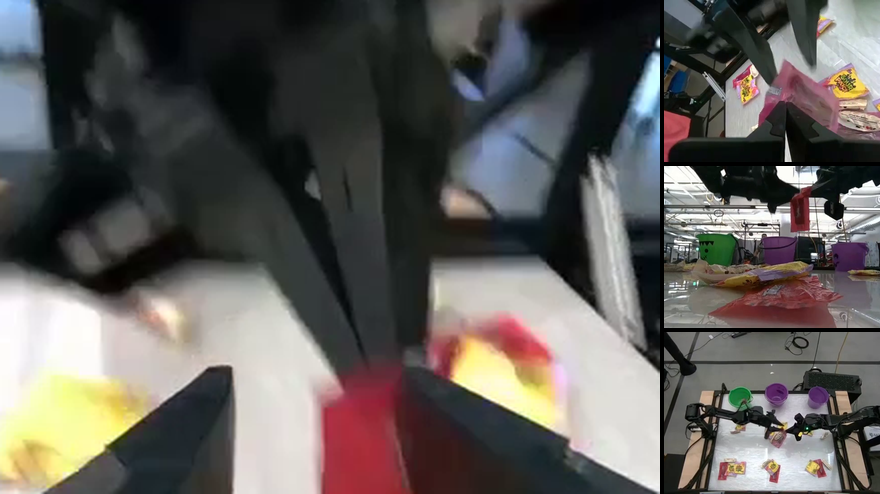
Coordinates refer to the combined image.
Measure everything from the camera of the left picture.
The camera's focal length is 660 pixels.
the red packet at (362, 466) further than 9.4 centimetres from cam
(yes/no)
Yes.
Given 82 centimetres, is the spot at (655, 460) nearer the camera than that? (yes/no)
Yes.
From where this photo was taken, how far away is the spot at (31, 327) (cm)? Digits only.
42.1
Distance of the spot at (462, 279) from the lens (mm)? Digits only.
567
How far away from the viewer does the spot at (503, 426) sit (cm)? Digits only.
8.2
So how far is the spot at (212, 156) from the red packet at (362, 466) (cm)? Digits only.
7.4
